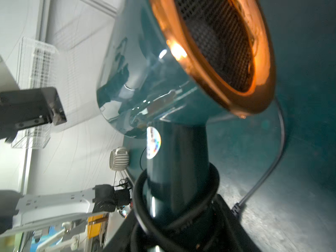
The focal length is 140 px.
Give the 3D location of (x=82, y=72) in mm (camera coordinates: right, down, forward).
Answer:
(-425, -248, 737)

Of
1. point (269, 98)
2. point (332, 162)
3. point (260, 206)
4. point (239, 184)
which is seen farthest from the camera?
point (239, 184)

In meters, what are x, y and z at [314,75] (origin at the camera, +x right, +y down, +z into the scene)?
(0.193, -0.062, 0.170)

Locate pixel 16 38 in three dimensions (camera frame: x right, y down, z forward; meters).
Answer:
(-0.610, -0.329, 0.617)

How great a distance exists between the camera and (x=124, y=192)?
621 millimetres

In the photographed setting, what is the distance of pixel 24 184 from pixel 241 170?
91.6 centimetres

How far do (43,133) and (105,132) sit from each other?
0.257m

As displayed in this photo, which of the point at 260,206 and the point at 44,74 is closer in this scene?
the point at 260,206

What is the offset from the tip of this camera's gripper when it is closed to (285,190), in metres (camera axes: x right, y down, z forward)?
(0.155, 0.035, 0.090)

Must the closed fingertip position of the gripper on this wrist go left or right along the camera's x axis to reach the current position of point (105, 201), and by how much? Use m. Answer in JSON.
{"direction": "left", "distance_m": 0.235}

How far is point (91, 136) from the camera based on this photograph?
81.4 centimetres

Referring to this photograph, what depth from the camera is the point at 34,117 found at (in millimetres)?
270

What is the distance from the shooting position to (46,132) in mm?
691

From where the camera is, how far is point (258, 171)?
0.218m

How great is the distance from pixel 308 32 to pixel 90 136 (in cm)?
89.8

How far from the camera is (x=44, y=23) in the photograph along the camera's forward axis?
25.05 inches

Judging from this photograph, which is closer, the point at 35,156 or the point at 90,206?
the point at 90,206

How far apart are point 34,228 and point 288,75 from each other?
754 millimetres

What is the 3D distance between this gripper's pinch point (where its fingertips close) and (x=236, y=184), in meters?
0.196

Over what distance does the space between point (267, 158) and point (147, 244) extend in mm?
216

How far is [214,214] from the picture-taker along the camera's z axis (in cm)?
7.9

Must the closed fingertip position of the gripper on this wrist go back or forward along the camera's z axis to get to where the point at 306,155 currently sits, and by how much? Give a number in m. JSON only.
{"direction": "forward", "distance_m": 0.074}

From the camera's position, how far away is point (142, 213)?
0.071m

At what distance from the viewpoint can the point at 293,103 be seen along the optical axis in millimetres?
187

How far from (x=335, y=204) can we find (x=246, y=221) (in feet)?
0.386

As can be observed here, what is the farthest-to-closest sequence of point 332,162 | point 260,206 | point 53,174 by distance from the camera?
point 53,174
point 260,206
point 332,162

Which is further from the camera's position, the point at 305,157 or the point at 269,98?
the point at 305,157
